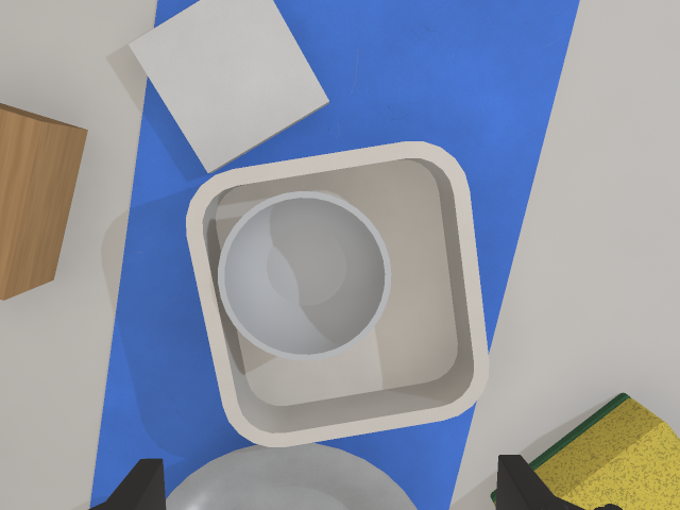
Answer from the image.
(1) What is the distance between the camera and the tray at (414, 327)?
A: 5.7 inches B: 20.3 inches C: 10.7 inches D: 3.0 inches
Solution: C
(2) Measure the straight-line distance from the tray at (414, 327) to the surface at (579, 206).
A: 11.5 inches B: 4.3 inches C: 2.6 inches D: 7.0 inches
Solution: B
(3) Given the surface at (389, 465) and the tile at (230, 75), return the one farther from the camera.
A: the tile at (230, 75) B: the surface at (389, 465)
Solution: B
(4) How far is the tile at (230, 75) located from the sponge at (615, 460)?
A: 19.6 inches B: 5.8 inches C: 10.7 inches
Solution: C
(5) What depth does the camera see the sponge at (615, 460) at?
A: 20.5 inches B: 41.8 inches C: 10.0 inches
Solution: C
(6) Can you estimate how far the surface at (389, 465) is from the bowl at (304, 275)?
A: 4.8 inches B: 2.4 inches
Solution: A
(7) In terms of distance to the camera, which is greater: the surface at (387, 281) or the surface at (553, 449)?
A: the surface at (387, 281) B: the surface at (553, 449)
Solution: B
